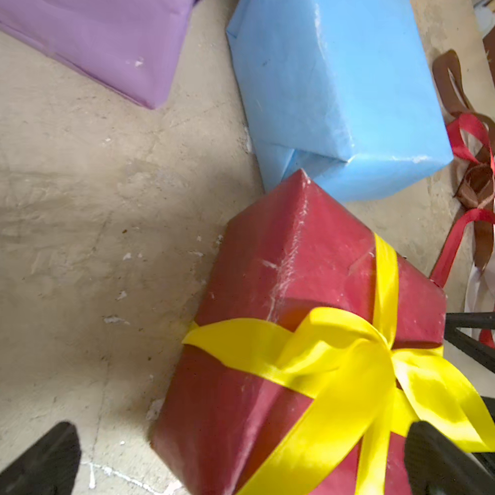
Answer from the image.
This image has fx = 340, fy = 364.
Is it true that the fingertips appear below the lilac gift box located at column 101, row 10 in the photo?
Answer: Yes
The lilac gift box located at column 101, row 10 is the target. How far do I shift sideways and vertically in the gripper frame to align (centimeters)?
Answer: Left: 6.6 centimetres / up: 11.1 centimetres
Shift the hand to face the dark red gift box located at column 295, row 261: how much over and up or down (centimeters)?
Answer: Right: 2.1 centimetres / up: 1.9 centimetres
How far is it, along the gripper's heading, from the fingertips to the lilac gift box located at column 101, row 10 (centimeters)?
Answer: 11.9 centimetres
